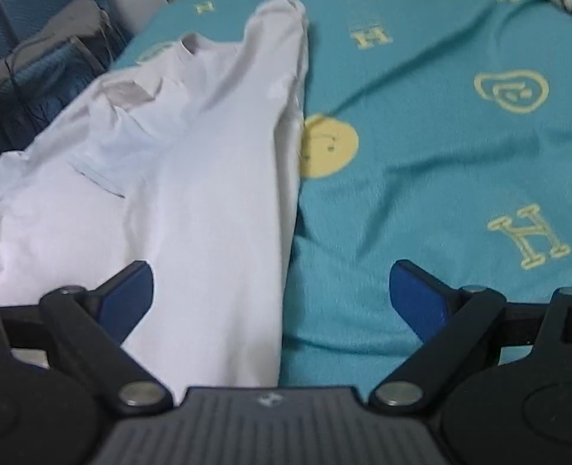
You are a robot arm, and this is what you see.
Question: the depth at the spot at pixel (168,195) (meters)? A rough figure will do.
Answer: It's 0.34 m away.

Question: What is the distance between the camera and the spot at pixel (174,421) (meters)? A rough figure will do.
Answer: It's 0.05 m away.

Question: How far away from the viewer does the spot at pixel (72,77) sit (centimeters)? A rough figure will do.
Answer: Its depth is about 92 cm.

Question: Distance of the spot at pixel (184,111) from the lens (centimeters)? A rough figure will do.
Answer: About 45 cm from the camera.

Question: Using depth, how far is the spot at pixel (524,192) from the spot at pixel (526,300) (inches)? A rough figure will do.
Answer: About 4 in apart.

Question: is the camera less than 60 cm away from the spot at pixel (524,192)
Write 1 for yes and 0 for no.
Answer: 1

